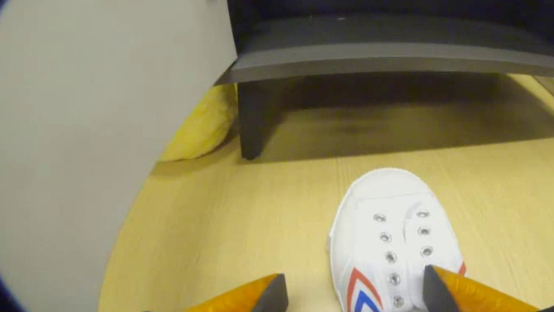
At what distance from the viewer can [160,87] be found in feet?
0.43

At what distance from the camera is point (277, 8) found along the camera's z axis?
0.46 m

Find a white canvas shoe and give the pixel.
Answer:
(392, 276)

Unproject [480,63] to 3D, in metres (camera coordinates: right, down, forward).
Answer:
(0.180, -0.099, 0.174)

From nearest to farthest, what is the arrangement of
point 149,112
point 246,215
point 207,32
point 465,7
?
1. point 149,112
2. point 207,32
3. point 246,215
4. point 465,7

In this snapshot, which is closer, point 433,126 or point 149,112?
point 149,112

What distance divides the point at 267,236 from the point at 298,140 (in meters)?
0.14

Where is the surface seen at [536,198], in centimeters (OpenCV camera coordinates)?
(26.5, 5.7, 17.4)

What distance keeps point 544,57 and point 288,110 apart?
36.4 cm

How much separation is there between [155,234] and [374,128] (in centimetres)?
30.2

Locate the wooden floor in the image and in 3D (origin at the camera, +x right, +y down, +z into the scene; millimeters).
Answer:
(553, 210), at (278, 73, 155)

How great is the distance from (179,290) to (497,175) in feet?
1.17

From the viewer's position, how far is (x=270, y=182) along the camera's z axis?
28.7cm

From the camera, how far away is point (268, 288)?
12.7 centimetres

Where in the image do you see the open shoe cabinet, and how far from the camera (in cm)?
[404, 45], 21.4 cm

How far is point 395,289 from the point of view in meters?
0.12

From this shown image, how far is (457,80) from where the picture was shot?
14.43 inches

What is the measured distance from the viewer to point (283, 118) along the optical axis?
37.0cm

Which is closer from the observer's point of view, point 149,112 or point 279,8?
point 149,112

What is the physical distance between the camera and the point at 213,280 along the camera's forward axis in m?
0.21
